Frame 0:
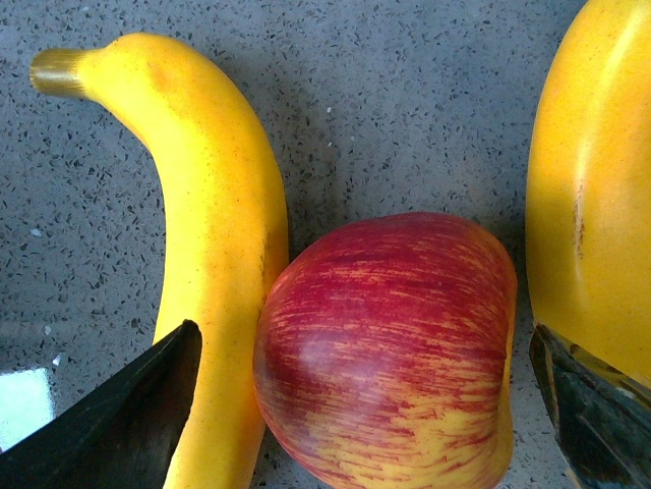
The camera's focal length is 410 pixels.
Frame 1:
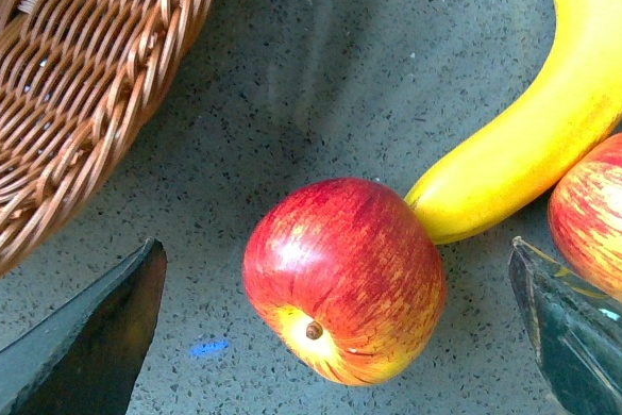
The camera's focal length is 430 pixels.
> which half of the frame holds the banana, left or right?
right
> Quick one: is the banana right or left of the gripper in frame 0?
left
